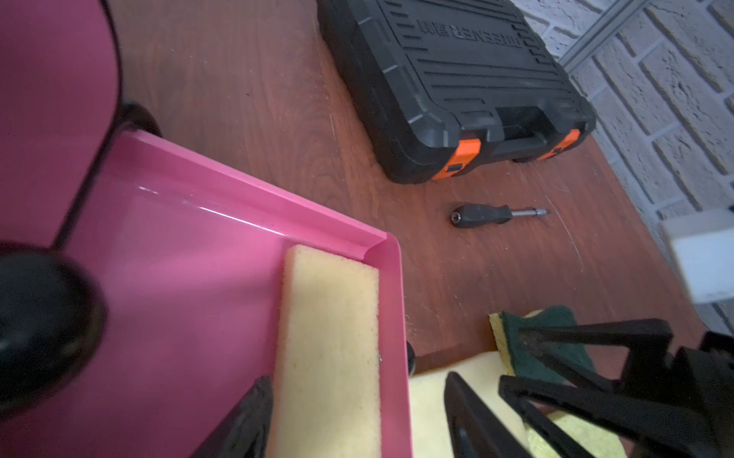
[INFO] the point at (431,427) distance to camera (millimetres): 191
[INFO] estimated depth of the pale yellow sponge at (330,340) (millimetres): 169
[INFO] depth at the pink drawer at (246,194) (millimetres): 164
